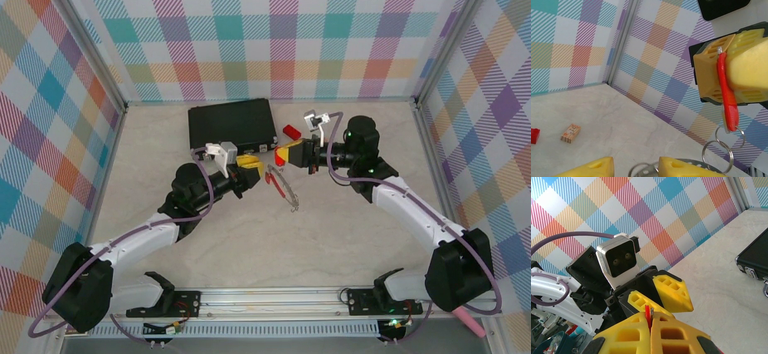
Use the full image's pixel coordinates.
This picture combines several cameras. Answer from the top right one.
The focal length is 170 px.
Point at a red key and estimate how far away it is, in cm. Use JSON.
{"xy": [726, 95], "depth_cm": 9.4}
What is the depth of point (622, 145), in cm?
49.2
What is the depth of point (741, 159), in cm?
66.2
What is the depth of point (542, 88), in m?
0.605
